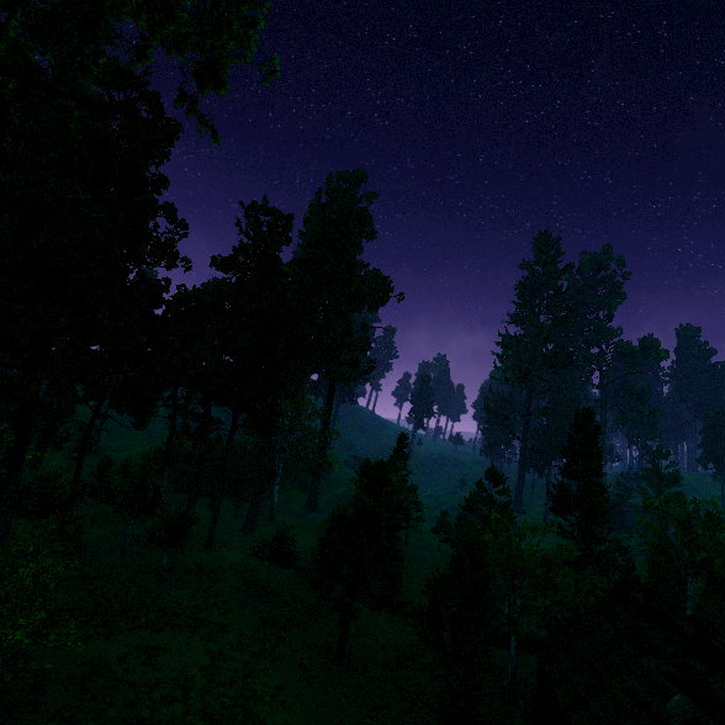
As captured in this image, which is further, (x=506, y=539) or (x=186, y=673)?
(x=506, y=539)

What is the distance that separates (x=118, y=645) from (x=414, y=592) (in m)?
27.5

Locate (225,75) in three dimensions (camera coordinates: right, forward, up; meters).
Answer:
(-8.45, 24.46, 17.60)

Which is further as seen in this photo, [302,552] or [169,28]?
[302,552]

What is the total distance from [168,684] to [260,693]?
4.09m

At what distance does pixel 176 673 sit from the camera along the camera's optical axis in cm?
1787

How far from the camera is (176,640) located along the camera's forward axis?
20.7m

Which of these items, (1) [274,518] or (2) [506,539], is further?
(1) [274,518]

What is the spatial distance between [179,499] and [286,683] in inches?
1455

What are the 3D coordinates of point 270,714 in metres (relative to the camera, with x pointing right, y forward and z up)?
(-4.08, 17.39, -15.63)

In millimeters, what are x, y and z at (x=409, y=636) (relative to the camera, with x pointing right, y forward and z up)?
(3520, 29066, -20365)

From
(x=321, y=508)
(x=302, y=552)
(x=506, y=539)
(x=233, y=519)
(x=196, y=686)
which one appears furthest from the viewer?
(x=321, y=508)

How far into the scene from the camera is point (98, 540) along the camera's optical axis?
34.6 meters

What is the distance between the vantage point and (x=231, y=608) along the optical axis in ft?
85.6

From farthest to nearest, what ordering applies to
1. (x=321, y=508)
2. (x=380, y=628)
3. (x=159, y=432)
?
1. (x=159, y=432)
2. (x=321, y=508)
3. (x=380, y=628)

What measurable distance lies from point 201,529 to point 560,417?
68036mm

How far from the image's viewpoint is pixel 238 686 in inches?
714

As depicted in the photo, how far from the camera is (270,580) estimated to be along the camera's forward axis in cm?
2973

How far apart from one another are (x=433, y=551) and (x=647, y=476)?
149 ft

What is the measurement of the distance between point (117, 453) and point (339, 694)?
57048 millimetres

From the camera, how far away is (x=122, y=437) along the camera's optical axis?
234 ft

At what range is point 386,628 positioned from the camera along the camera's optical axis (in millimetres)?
29719

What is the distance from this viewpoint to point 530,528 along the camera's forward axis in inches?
1000
